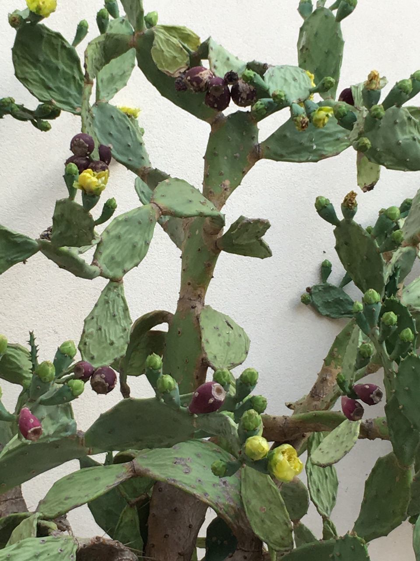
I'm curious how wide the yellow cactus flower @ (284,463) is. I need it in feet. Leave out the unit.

0.2

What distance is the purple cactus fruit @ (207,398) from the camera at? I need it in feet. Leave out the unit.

4.8

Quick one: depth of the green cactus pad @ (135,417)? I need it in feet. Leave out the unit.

5.1

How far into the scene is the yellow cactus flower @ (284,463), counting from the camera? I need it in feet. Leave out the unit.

4.5

